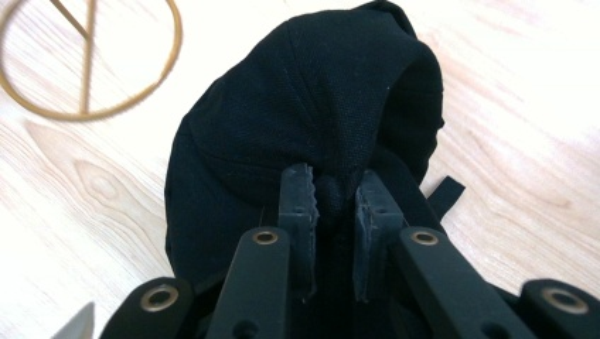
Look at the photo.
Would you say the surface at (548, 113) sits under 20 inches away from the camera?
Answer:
yes
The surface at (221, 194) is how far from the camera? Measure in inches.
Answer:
5.1 inches
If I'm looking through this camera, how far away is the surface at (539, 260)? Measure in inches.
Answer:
9.3 inches
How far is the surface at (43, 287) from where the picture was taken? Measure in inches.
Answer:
8.6 inches
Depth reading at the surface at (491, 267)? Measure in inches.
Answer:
9.2 inches
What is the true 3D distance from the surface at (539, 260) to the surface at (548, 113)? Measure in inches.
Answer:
5.1 inches
